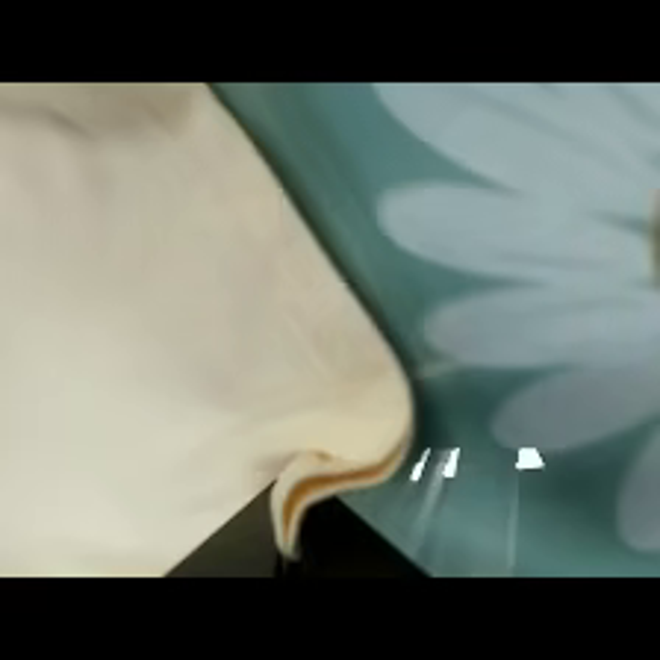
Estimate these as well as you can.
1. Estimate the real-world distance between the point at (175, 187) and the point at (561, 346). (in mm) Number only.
87
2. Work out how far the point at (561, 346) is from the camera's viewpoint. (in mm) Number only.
125
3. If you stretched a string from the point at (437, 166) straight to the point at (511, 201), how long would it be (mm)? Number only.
14
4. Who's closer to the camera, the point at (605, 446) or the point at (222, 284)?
point at (605, 446)
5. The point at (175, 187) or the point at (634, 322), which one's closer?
point at (634, 322)
